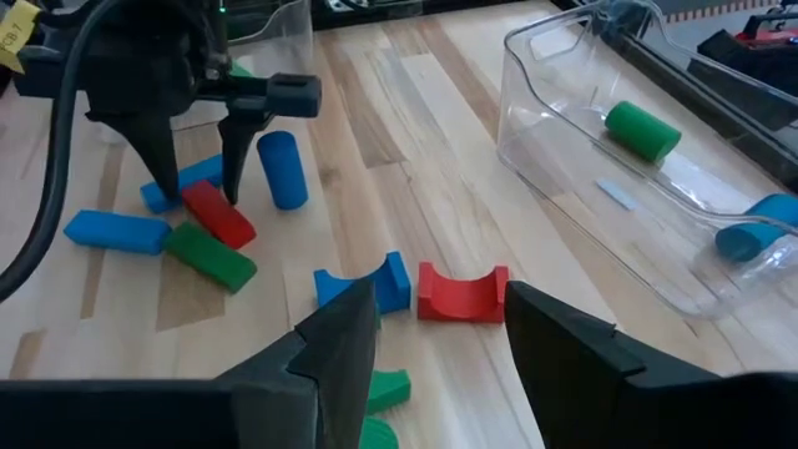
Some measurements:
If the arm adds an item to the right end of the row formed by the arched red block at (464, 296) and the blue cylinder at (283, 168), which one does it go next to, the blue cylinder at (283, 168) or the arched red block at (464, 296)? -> The arched red block.
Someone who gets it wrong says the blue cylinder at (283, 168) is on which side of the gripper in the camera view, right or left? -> Right.
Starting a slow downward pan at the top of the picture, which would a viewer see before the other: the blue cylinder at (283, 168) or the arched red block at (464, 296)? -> The blue cylinder.
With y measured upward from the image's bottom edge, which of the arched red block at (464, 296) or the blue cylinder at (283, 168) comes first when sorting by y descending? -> The blue cylinder.
